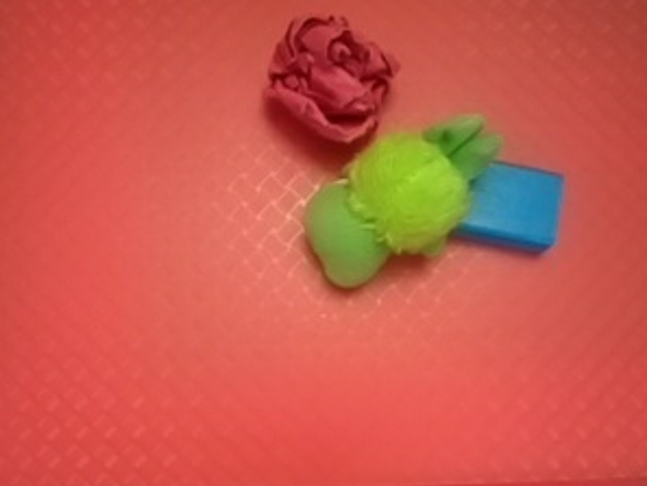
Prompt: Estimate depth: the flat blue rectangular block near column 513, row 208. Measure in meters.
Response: 0.281 m

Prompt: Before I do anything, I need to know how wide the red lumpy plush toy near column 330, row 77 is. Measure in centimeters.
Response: 4.7 cm

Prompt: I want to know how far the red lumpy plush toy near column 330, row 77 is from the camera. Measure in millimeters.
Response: 260 mm

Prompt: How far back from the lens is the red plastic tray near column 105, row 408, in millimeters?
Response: 288 mm

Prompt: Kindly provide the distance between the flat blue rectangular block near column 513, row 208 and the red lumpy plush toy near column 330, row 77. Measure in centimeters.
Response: 8.6 cm

